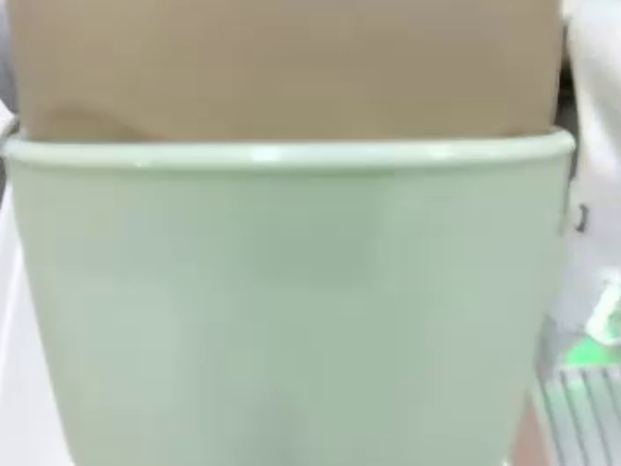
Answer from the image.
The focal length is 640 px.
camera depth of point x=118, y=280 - 0.059 m.
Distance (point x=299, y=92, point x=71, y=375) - 0.041 m.
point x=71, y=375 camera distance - 0.068 m.
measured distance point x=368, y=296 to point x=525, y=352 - 0.026 m.
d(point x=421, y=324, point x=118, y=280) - 0.030 m.
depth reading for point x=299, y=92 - 0.057 m.
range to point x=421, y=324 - 0.062 m.
